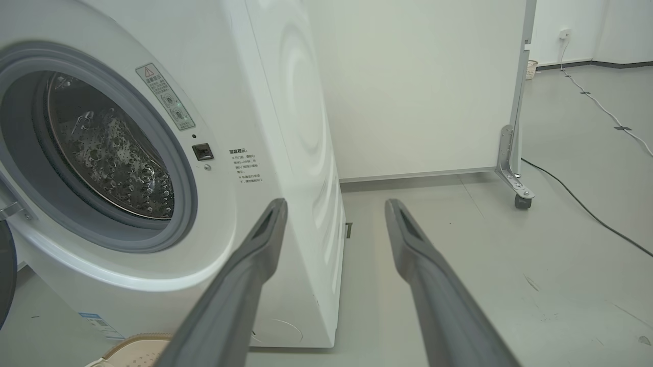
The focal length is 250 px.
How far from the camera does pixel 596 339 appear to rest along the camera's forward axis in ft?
1.477

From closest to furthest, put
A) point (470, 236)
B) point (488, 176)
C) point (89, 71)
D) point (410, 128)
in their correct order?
point (89, 71)
point (470, 236)
point (410, 128)
point (488, 176)

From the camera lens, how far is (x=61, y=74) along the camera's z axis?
369 mm

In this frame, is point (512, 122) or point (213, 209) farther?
point (512, 122)

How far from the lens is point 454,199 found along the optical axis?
3.005 feet

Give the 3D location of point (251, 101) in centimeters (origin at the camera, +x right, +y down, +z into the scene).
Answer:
(-7.6, -10.5, 26.8)

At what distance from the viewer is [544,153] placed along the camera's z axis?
1.084 m

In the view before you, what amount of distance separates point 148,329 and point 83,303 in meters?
0.148

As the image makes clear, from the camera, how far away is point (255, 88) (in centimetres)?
27.1

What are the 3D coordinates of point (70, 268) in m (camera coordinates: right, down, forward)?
(-0.487, 0.134, 0.469)

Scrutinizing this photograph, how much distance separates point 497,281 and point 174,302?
0.730 m

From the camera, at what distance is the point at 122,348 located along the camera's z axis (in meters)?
0.471

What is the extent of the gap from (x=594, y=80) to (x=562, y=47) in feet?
2.062

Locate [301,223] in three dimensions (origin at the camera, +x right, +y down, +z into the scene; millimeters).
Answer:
(-34, 35, 384)

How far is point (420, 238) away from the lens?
89 millimetres

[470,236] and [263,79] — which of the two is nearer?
[263,79]

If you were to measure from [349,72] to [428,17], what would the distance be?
0.861 feet

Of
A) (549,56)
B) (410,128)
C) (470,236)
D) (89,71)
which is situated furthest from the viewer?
(549,56)

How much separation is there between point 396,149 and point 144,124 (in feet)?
2.578

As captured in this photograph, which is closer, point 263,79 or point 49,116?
point 263,79

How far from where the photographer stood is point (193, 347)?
2.15 inches

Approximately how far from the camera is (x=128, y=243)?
43.6 cm

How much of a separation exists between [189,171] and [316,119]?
1.037 ft
